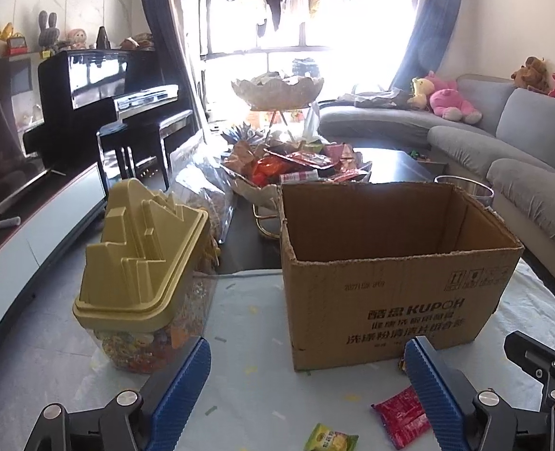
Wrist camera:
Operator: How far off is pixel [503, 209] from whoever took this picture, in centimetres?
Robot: 100.8 cm
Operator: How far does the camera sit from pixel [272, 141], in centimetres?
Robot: 64.6 cm
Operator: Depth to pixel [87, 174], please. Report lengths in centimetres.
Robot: 130.0 cm
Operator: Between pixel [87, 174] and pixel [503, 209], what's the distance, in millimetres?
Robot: 2023 mm
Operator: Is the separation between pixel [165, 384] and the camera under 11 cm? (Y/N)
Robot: Y
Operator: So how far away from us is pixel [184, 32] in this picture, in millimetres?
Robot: 2187 mm
